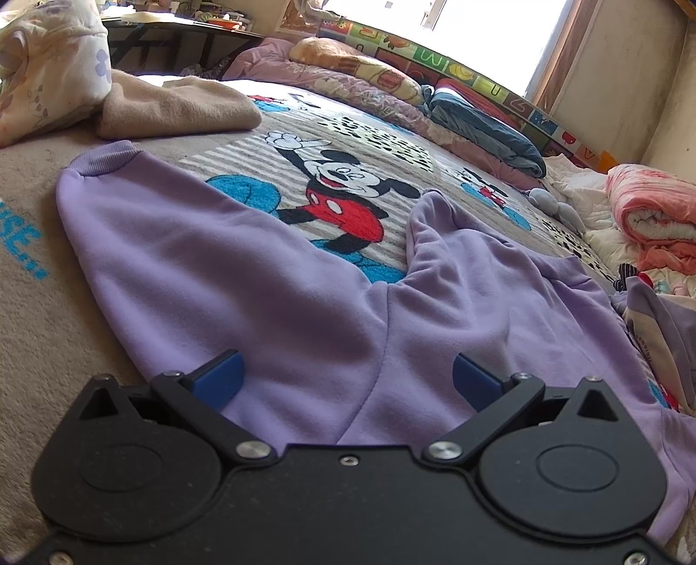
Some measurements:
Distance from camera: which is greater, the spot at [187, 94] or the spot at [340, 45]?
Answer: The spot at [340, 45]
Distance from camera: which is greater, the spot at [587, 108] or the spot at [207, 66]?
Answer: The spot at [207, 66]
Distance from camera: which is greater, the spot at [437, 148] or the spot at [249, 340]?
Answer: The spot at [437, 148]
In this picture, how far from the camera is the spot at [242, 287]?
Answer: 17 centimeters
What distance separates the spot at [187, 94] from the spot at [587, 108]?
Answer: 194 centimeters
What is the Euclidean distance between the spot at [207, 66] and the spot at [242, 287]?
Answer: 202 centimeters
